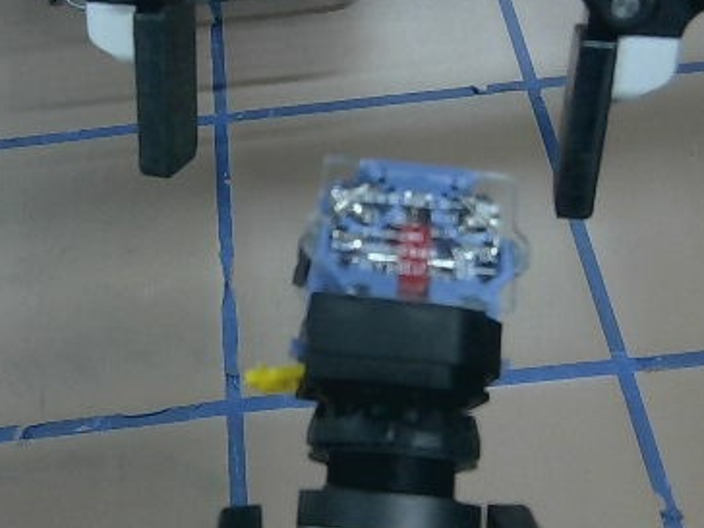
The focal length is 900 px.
Query: The point at [318, 515] is how far from the point at [285, 327]? Report lengths in m.
Result: About 0.438 meters.
Query: Is the point at [527, 376] or the point at [556, 89] the nearer one?
Result: The point at [527, 376].
Query: What's the distance to the point at [318, 515] from the camera position? Report lengths in m.
Result: About 0.139 meters.
Query: In this picture, how far from the camera is the point at [242, 467]? Report lengths in m.
Result: About 0.527 meters.
